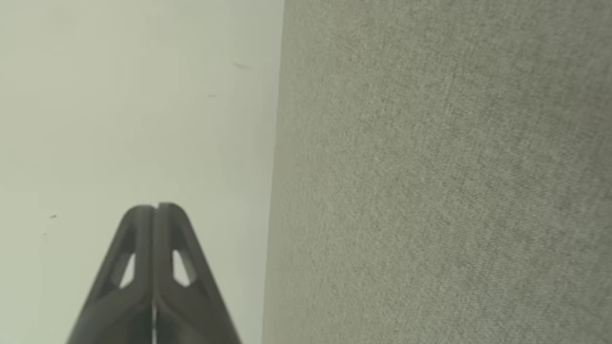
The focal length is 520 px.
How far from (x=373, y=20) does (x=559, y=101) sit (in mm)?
129

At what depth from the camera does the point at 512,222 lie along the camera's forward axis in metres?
0.19

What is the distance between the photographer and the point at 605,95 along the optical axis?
159mm

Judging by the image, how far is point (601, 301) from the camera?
16.0 cm

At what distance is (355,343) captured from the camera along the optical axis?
0.998 ft

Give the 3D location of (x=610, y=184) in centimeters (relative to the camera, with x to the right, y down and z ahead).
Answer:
(7.8, 0.4, 15.8)

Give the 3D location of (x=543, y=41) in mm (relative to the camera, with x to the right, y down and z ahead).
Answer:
(69, -38, 178)

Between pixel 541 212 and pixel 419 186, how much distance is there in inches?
2.62

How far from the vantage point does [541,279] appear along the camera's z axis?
0.18m

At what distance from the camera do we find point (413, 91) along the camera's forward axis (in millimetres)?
246

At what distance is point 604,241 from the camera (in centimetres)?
16.0

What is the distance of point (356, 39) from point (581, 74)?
0.15 m

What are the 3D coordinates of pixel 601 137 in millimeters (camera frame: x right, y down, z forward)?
(77, -9, 161)

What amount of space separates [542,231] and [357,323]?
0.478ft

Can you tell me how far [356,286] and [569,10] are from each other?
0.18 metres

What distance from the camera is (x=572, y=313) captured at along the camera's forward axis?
0.17 meters

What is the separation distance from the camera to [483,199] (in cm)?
20.3

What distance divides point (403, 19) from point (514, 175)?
9.7 centimetres
